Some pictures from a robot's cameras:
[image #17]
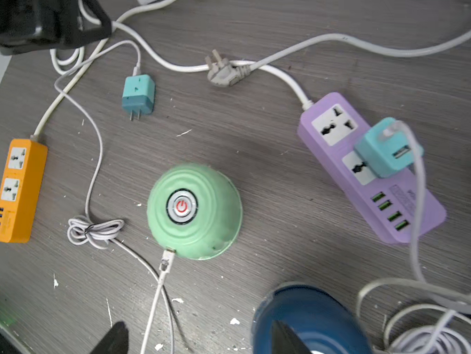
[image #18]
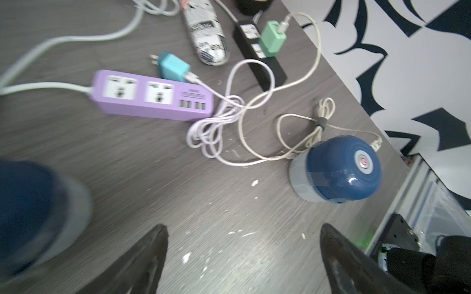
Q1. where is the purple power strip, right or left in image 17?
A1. right

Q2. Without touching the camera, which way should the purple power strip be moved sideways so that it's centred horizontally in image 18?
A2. right

